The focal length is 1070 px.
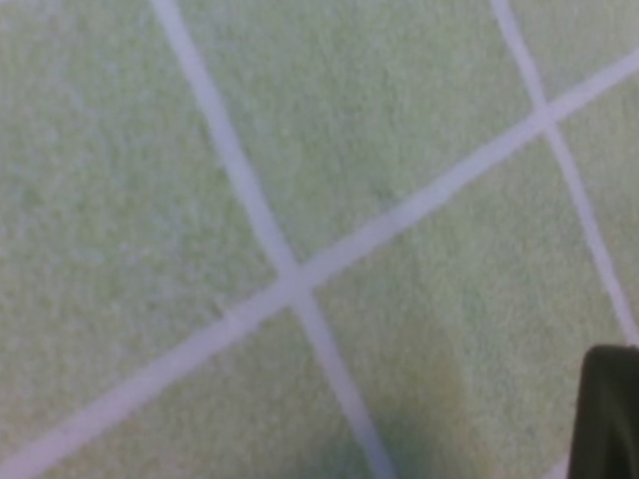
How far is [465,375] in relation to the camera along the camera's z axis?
0.424ft

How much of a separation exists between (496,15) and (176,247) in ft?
0.19

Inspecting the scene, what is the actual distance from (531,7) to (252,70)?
4.7 centimetres

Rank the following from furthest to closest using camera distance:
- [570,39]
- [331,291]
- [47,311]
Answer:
[570,39]
[331,291]
[47,311]

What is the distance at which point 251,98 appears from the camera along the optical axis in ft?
0.37

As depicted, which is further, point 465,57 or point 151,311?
point 465,57

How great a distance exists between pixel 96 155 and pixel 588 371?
0.05m

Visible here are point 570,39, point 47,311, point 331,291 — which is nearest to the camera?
point 47,311

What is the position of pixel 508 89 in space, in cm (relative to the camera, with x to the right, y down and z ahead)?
(2.4, -1.9, 13.8)

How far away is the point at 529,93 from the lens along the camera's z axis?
0.14m

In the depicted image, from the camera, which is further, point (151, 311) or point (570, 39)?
point (570, 39)

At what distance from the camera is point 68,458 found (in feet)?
0.32

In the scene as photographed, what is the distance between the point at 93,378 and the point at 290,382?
0.02 m

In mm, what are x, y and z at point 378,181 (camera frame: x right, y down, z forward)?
(7, -7, 123)

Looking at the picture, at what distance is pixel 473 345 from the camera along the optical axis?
130 millimetres

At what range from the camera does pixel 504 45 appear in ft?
0.45

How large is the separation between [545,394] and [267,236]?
0.05 m

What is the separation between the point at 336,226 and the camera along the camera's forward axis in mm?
119

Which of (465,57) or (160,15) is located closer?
(160,15)

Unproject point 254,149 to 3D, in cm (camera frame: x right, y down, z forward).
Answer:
(-0.7, -1.0, 11.3)

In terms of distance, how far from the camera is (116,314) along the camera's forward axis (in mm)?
102

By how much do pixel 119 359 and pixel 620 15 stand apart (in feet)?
0.30

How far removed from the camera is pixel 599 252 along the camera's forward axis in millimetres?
146
